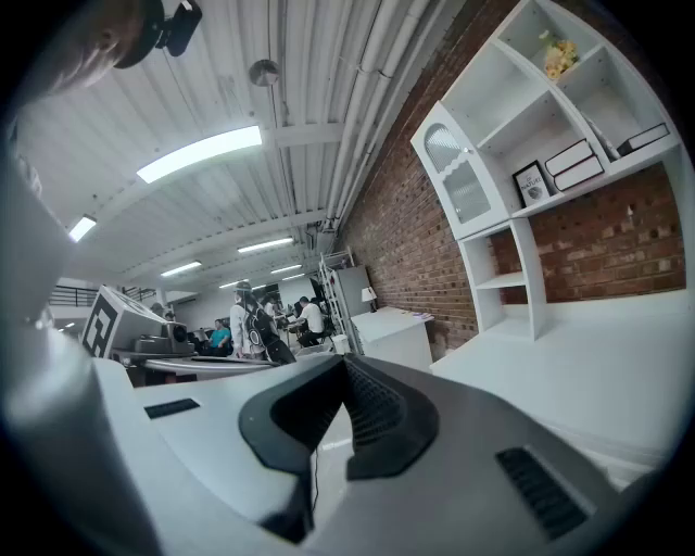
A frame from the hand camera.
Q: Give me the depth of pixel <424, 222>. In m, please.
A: 1.308
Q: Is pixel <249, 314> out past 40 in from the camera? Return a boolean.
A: true
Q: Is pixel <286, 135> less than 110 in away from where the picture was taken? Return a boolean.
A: true
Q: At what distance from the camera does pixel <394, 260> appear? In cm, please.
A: 194.6
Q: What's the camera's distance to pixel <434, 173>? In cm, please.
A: 71.5
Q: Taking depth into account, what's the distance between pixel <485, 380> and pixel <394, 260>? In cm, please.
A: 164.5
